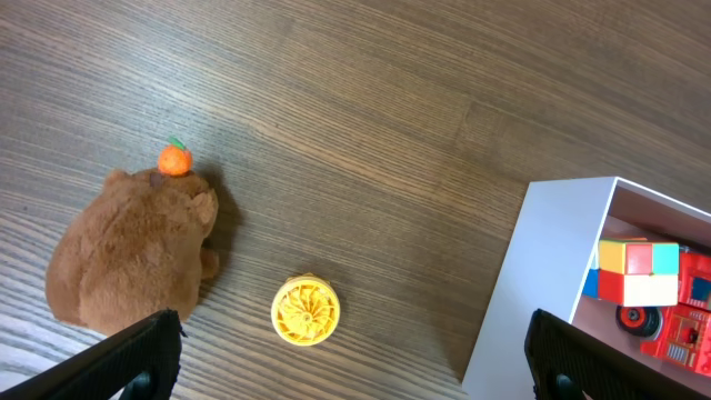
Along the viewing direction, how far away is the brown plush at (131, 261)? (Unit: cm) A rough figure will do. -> Its depth is about 20 cm.
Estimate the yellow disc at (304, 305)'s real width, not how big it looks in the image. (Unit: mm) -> 52 mm or so.
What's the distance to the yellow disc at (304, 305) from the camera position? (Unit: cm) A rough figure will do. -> 27 cm from the camera.
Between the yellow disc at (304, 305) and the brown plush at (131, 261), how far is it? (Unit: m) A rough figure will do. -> Just about 0.12 m.
